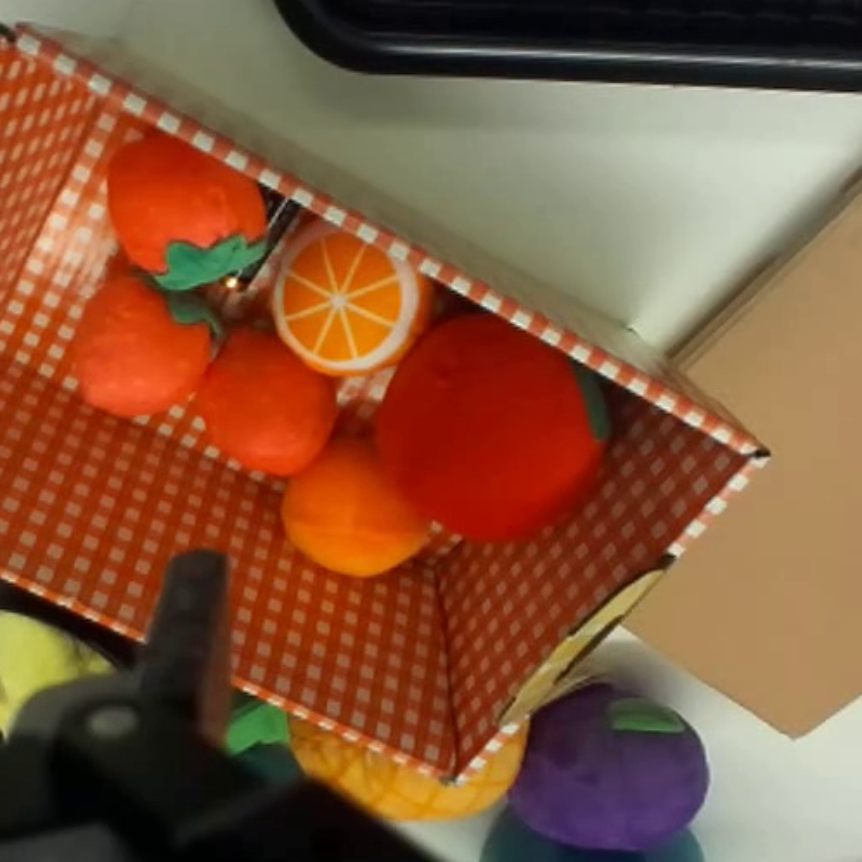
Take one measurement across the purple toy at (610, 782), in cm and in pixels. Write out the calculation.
True span ≈ 6.6 cm
Edge pixels: (591, 848), (637, 697)
Apparent span = sqrt((637 - 591)^2 + (848 - 697)^2) = 158 px
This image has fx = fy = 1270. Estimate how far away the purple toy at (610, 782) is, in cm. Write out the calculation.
Distance from the camera = focal length * true span / apparent span = 1270 * 6.6 / 158 = 53.1 cm
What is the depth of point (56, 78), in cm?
40.3
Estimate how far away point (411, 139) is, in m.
0.451
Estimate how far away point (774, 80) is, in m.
0.406
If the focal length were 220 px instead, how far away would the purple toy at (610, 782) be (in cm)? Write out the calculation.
Distance from the camera = focal length * true span / apparent span = 220 * 6.6 / 158 = 9.2 cm
